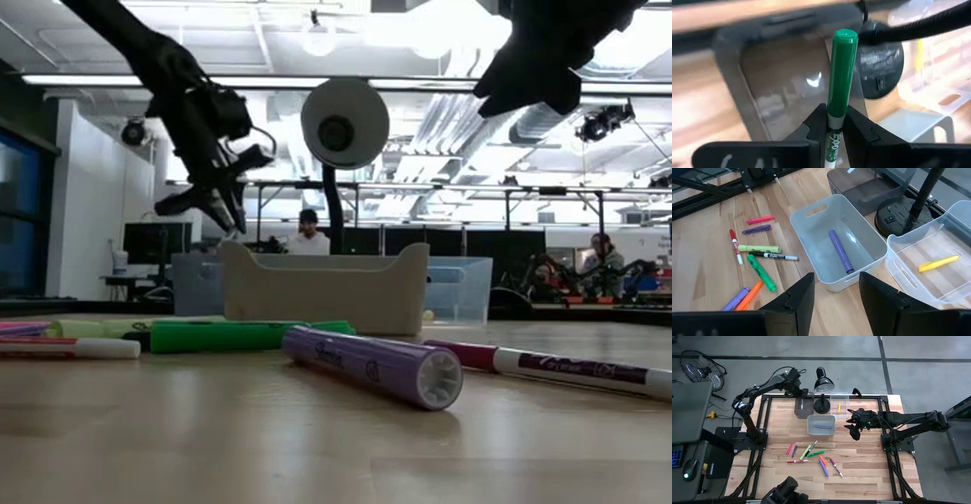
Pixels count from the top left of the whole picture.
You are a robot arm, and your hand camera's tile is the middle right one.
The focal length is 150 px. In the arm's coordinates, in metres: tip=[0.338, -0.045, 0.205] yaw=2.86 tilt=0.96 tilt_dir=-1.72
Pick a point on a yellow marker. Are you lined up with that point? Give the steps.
Yellow marker: pixel (938, 263)
Spot straight below the gripper: (851, 323)
Error right in the image: about 0.186 m
Error up in the image: about 0.105 m
Image right, in the arm's axes = (cos(yaw), sin(yaw)) = (cos(2.86), sin(2.86)) = (-0.961, 0.278)
Image up, in the arm's axes = (-sin(yaw), cos(yaw)) = (-0.278, -0.961)
Move = error right * image right + error up * image up = 0.186 * (-0.961, 0.278) + 0.105 * (-0.278, -0.961) = (-0.208, -0.049) m
Goal = tip + move = (0.338, -0.045) + (-0.208, -0.049) = (0.130, -0.094) m
Distance to move = sqrt((-0.208)^2 + (-0.049)^2) = 0.214 m
Lined up (within 0.02 m)? 0.214 >= 0.02, so no
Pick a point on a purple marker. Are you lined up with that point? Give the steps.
Purple marker: pixel (840, 250)
Spot straight below the gripper: (851, 323)
Error right in the image: about -0.009 m
Error up in the image: about 0.151 m
Image right, in the arm's axes = (cos(yaw), sin(yaw)) = (cos(2.86), sin(2.86)) = (-0.961, 0.278)
Image up, in the arm's axes = (-sin(yaw), cos(yaw)) = (-0.278, -0.961)
Move = error right * image right + error up * image up = -0.009 * (-0.961, 0.278) + 0.151 * (-0.278, -0.961) = (-0.033, -0.148) m
Goal = tip + move = (0.338, -0.045) + (-0.033, -0.148) = (0.305, -0.193) m
Distance to move = sqrt((-0.033)^2 + (-0.148)^2) = 0.152 m
Lined up (within 0.02 m)? 0.152 >= 0.02, so no
